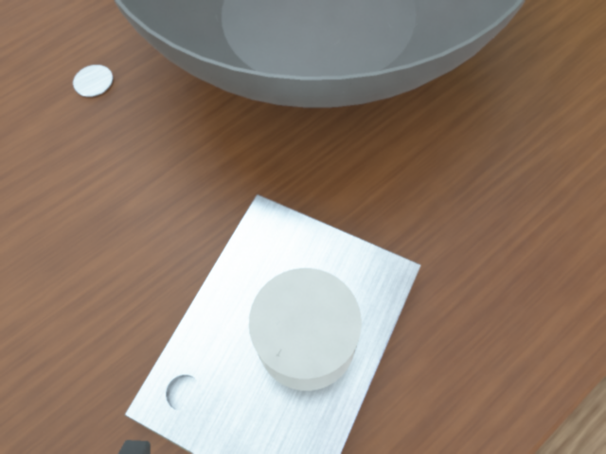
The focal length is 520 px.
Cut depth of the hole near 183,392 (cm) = 0.4
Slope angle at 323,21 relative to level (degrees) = 0
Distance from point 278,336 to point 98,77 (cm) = 16.0
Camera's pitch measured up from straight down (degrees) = 25
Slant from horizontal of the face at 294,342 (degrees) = 0
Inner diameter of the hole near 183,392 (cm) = 1.2
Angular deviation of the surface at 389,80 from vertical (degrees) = 7
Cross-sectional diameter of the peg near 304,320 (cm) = 3.5
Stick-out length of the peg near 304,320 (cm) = 2.5
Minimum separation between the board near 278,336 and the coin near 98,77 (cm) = 9.3
